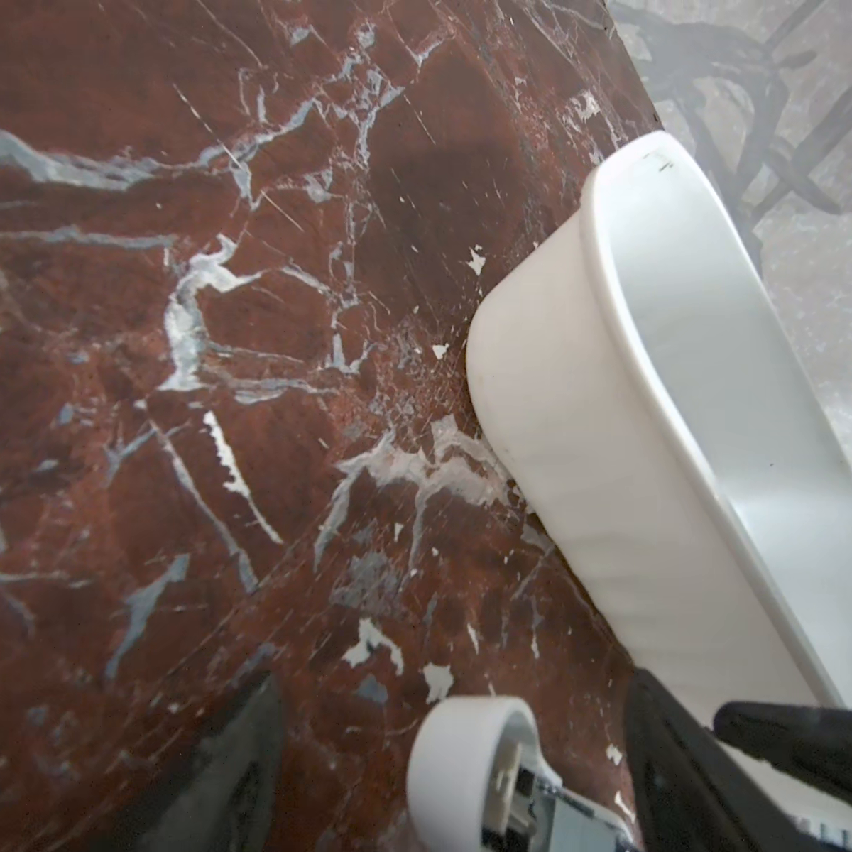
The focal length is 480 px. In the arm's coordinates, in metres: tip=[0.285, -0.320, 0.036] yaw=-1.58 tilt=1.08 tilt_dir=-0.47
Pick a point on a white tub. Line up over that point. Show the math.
White tub: pixel (662, 439)
Going straight down, the gripper lands at: (370, 696)
Gap right in the image ≈ 0.038 m
Gap up in the image ≈ 0.050 m
Image right, in the arm's axes = (cos(yaw), sin(yaw)) = (cos(-1.58), sin(-1.58)) = (-0.009, -1.000)
Image up, in the arm's axes = (-sin(yaw), cos(yaw)) = (1.000, -0.009)
Move = gap right * image right + gap up * image up = 0.038 * (-0.009, -1.000) + 0.050 * (1.000, -0.009) = (0.050, -0.038) m
Goal = tip + move = (0.285, -0.320) + (0.050, -0.038) = (0.335, -0.358) m
Length of the move = sqrt(0.050^2 + (-0.038)^2) = 0.063 m
Lined up before the move (within 0.02 m)? 0.063 >= 0.02, so no
